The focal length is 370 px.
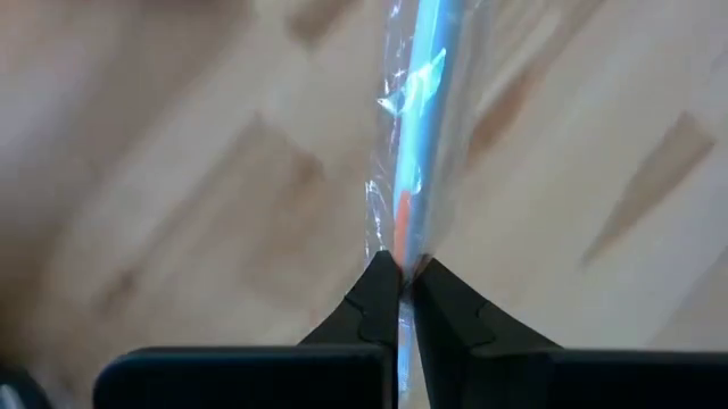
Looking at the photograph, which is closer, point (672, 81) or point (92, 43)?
point (92, 43)

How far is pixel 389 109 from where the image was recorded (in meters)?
0.199

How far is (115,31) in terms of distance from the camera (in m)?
0.173

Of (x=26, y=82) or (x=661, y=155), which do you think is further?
(x=661, y=155)

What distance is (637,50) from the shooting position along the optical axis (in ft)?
0.725

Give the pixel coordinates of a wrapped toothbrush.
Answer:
(419, 136)

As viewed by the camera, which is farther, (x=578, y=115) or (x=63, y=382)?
(x=578, y=115)

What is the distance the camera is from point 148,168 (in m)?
0.181

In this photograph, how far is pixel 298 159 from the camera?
193 millimetres

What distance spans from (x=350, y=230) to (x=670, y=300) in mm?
221

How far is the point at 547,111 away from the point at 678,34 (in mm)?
100

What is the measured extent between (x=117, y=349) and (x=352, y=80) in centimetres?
18.4

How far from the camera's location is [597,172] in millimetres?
224

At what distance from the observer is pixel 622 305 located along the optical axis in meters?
0.236

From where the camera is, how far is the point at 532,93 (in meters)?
0.212

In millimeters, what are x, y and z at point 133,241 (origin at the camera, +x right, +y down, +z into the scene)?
(-116, 17, 183)

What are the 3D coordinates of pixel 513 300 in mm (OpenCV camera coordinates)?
(89, 56, 222)
